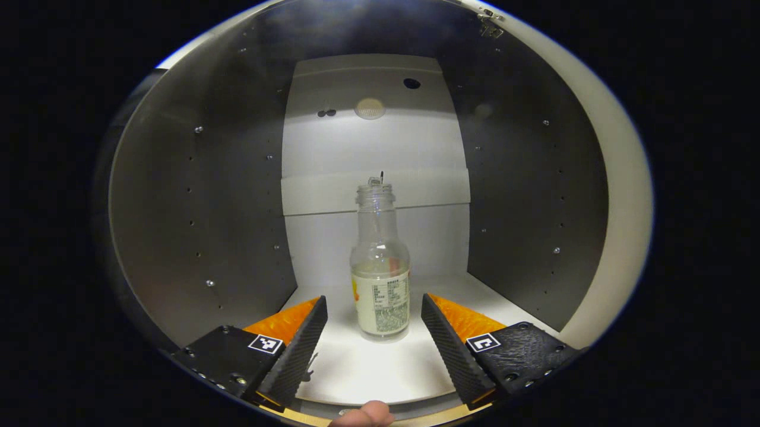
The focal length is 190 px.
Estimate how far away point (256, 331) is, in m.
0.07
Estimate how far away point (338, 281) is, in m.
0.33
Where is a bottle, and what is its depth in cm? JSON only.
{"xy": [381, 264], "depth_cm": 15.8}
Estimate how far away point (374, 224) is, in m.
0.17
